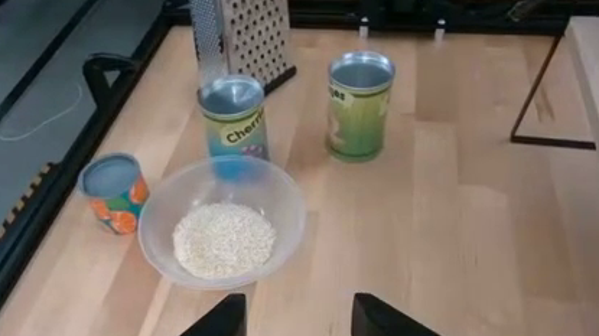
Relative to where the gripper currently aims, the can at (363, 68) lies 4.0 in right and 1.9 in up.
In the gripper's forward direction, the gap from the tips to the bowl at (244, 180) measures 14.9 in.
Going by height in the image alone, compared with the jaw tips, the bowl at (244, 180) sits higher.
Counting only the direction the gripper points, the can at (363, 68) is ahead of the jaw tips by 16.5 in.
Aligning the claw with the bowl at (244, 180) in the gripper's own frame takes 0.9 in left and 2.5 in down.
